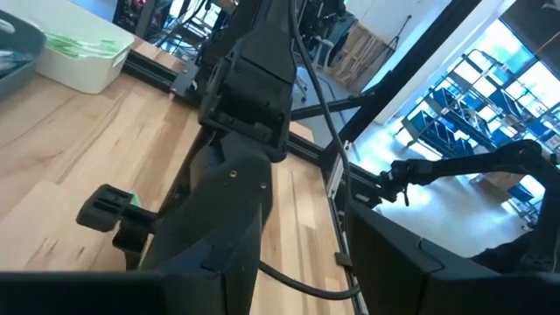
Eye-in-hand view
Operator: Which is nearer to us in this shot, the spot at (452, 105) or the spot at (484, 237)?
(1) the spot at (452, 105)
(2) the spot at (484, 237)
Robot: 2
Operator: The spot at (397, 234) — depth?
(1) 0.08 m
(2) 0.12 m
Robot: 1
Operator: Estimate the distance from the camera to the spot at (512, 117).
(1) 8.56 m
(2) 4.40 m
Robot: 2
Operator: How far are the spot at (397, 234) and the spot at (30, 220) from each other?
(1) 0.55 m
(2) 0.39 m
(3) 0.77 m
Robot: 2
